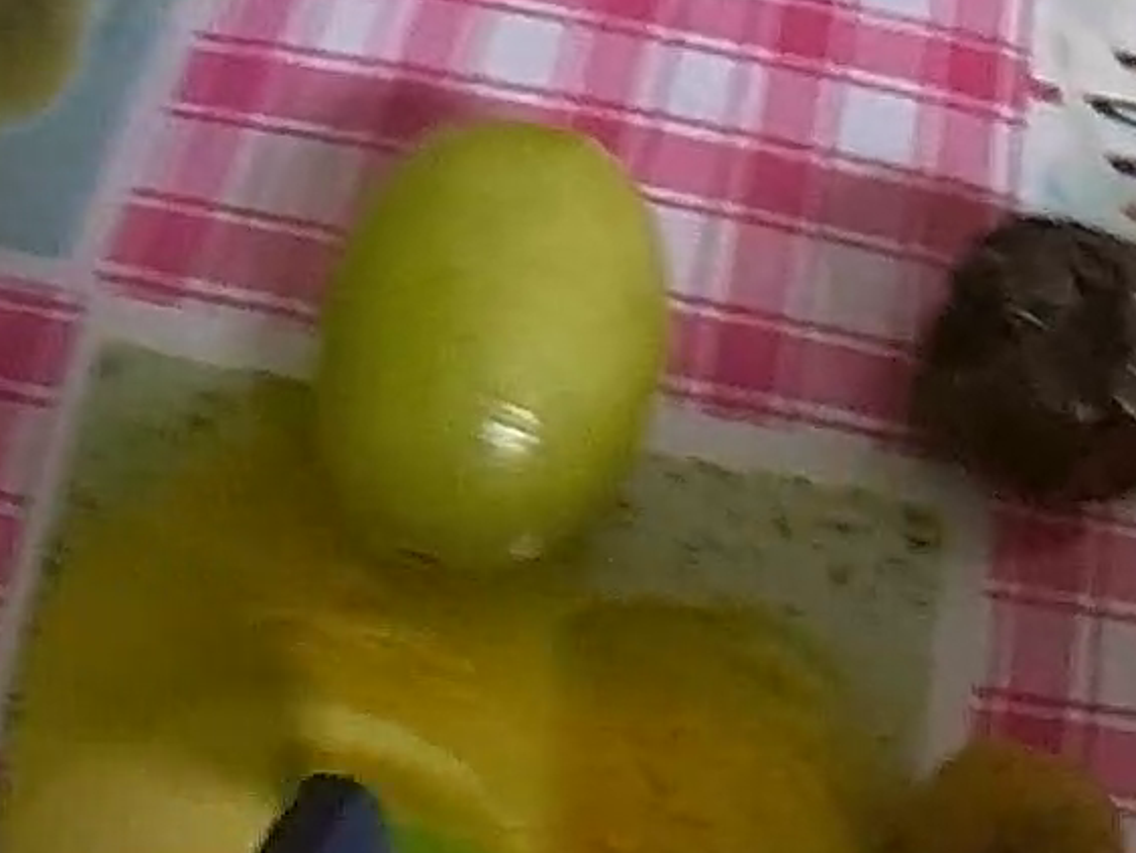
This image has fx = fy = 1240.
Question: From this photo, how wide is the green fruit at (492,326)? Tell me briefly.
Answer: For the green fruit at (492,326), the width is 0.036 metres.

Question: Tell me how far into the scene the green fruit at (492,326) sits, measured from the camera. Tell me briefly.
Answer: Seen from the camera, the green fruit at (492,326) lies at a depth of 0.122 metres.

